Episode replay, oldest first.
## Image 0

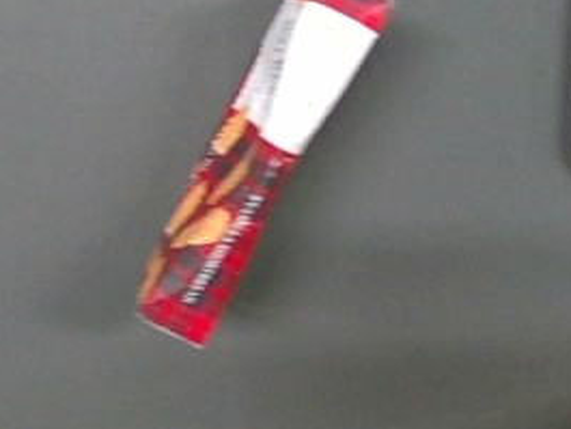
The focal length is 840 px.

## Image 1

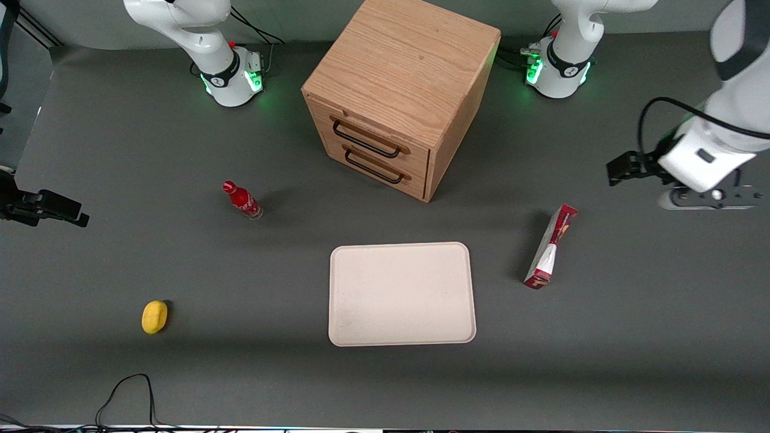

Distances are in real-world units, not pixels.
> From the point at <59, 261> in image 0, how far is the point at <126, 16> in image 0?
About 166 millimetres.
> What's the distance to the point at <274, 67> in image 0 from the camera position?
About 457 millimetres.
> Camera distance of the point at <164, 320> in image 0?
About 456 millimetres.
